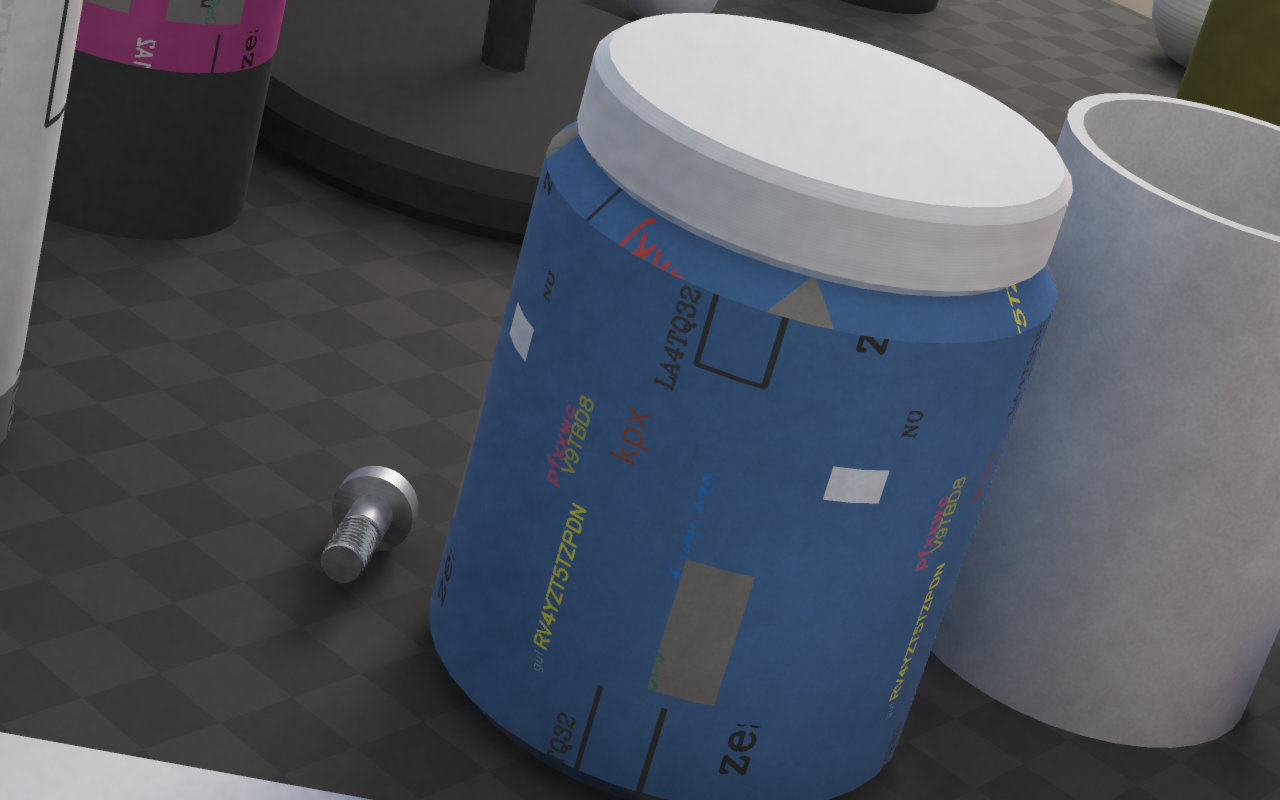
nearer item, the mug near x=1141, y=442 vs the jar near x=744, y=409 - The jar
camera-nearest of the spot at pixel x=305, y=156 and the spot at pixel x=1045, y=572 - The spot at pixel x=1045, y=572
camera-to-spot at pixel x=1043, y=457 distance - 18.3 inches
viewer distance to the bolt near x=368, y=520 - 18.1 inches
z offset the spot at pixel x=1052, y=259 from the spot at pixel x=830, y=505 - 2.7 inches
